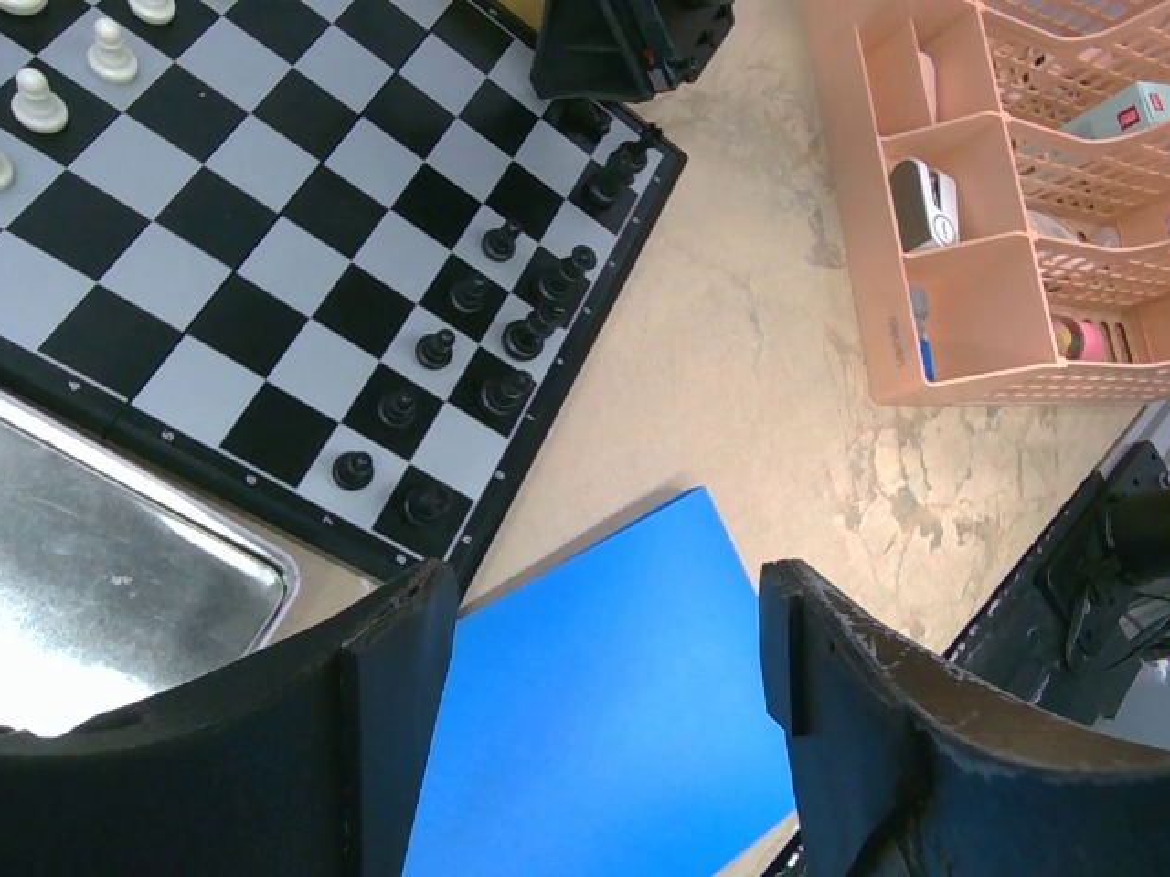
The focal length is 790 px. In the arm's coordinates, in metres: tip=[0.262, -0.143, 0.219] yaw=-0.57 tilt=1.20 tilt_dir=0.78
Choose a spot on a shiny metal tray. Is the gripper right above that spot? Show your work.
Shiny metal tray: at (74, 589)
Spot straight below the gripper: (402, 641)
Gap right in the picture ≈ -0.111 m
Gap up in the picture ≈ 0.014 m
Picture right, in the arm's axes = (cos(yaw), sin(yaw)) = (cos(-0.57), sin(-0.57)) = (0.842, -0.540)
Picture up, in the arm's axes = (-sin(yaw), cos(yaw)) = (0.540, 0.842)
Move = gap right × picture right + gap up × picture up = -0.111 × (0.842, -0.540) + 0.014 × (0.540, 0.842) = (-0.086, 0.072) m
Target = tip + move = (0.262, -0.143) + (-0.086, 0.072) = (0.176, -0.071) m
Distance to move = √((-0.086)² + 0.072²) = 0.112 m
Lined up (within 0.02 m)? 0.112 ≥ 0.02, so no
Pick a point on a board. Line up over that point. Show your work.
Board: at (192, 287)
Spot straight below the gripper: (402, 641)
Gap right in the picture ≈ -0.093 m
Gap up in the picture ≈ 0.127 m
Picture right, in the arm's axes = (cos(yaw), sin(yaw)) = (cos(-0.57), sin(-0.57)) = (0.842, -0.540)
Picture up, in the arm's axes = (-sin(yaw), cos(yaw)) = (0.540, 0.842)
Move = gap right × picture right + gap up × picture up = -0.093 × (0.842, -0.540) + 0.127 × (0.540, 0.842) = (-0.010, 0.157) m
Target = tip + move = (0.262, -0.143) + (-0.010, 0.157) = (0.252, 0.014) m
Distance to move = √((-0.010)² + 0.157²) = 0.157 m
Lined up before the move (within 0.02 m)? 0.157 ≥ 0.02, so no
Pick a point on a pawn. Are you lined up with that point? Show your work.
Pawn: at (41, 114)
Spot straight below the gripper: (402, 641)
Gap right in the picture ≈ -0.149 m
Gap up in the picture ≈ 0.177 m
Picture right, in the arm's axes = (cos(yaw), sin(yaw)) = (cos(-0.57), sin(-0.57)) = (0.842, -0.540)
Picture up, in the arm's axes = (-sin(yaw), cos(yaw)) = (0.540, 0.842)
Move = gap right × picture right + gap up × picture up = -0.149 × (0.842, -0.540) + 0.177 × (0.540, 0.842) = (-0.030, 0.229) m
Target = tip + move = (0.262, -0.143) + (-0.030, 0.229) = (0.232, 0.086) m
Distance to move = √((-0.030)² + 0.229²) = 0.231 m
Lined up (within 0.02 m)? 0.231 ≥ 0.02, so no
